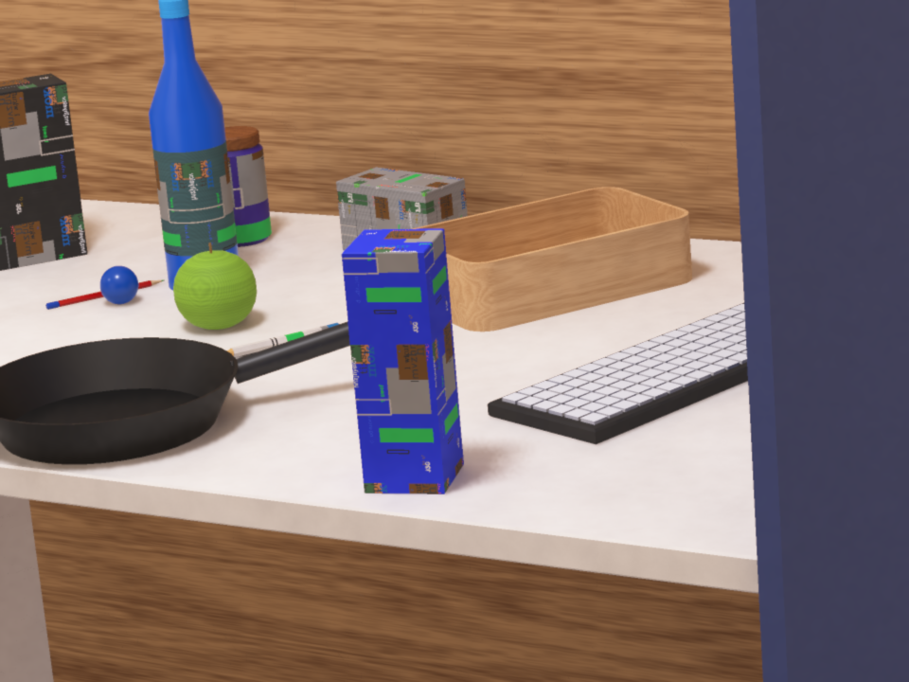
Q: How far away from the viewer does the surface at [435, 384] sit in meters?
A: about 2.20m
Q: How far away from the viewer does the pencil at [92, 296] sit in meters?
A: about 2.85m
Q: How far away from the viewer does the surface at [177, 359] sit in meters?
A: about 2.53m
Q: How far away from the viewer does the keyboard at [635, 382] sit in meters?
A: about 2.41m
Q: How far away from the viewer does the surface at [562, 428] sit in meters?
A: about 2.33m
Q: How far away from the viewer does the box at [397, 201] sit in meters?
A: about 2.88m
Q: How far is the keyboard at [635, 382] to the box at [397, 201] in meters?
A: about 0.55m
